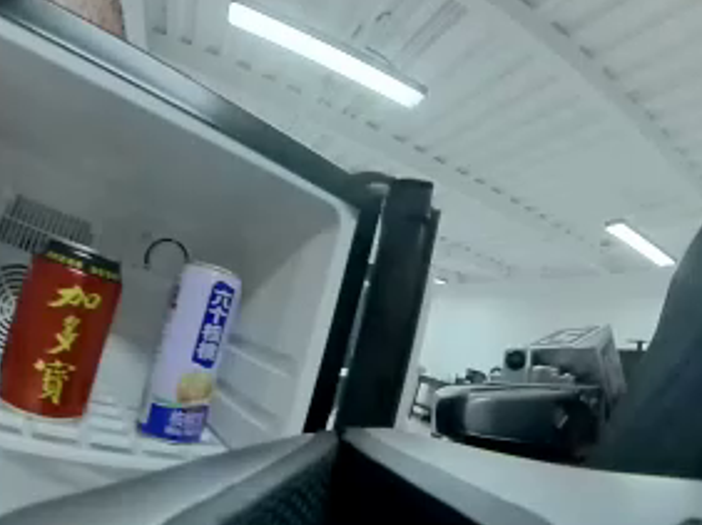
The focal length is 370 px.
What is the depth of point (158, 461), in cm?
22.7
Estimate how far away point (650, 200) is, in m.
2.597
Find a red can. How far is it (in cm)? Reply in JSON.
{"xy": [60, 332], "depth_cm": 21.0}
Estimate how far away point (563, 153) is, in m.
2.564
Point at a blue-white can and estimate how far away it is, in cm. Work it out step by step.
Pixel: (190, 352)
Edge pixels: (159, 344), (217, 360)
Size in the image = sqrt((217 - 159)**2 + (360 - 344)**2) = 60 px
Actual size ~ 5.0 cm
Depth = focal length * actual size / size in the image = 370 * 5.0 / 60 = 30.8 cm
